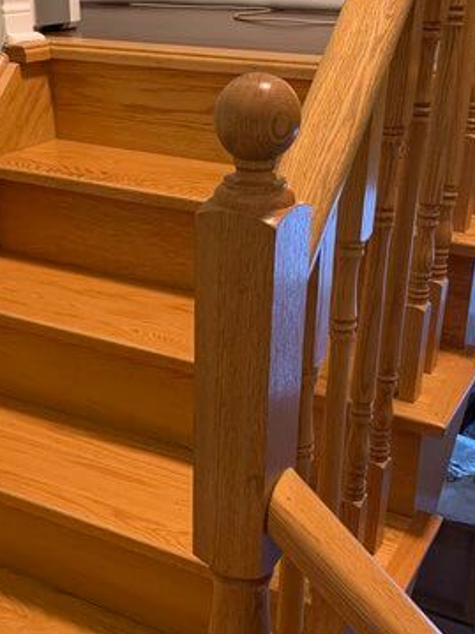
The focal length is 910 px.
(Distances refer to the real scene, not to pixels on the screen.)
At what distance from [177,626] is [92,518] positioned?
0.77 ft

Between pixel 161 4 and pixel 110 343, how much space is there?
2.21 m

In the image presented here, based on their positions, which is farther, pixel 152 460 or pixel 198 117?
pixel 198 117

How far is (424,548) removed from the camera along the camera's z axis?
150 cm

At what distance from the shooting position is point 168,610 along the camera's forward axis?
152 centimetres

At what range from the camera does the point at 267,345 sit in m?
0.81

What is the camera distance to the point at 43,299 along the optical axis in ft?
6.08

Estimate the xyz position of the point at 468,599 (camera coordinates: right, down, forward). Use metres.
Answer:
(1.07, 1.31, 4.22)

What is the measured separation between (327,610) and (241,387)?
0.30 m

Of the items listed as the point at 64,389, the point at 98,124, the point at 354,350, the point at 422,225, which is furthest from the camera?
the point at 98,124

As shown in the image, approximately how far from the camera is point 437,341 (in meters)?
1.56

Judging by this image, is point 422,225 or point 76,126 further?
point 76,126

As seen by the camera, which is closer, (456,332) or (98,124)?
(456,332)

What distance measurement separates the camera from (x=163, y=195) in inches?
70.6

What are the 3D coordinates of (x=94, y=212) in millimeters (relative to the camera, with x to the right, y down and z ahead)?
(-306, -223, 1939)

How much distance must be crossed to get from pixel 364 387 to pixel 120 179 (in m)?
0.87

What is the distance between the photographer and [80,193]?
6.28ft

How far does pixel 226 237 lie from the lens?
0.79 metres

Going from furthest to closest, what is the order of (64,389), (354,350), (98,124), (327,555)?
(98,124), (64,389), (354,350), (327,555)

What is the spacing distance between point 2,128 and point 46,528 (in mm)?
947

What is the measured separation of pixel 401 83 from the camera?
1161mm

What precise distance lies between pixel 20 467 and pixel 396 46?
39.9 inches

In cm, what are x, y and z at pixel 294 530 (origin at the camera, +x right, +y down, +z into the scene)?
(5, 20, 85)
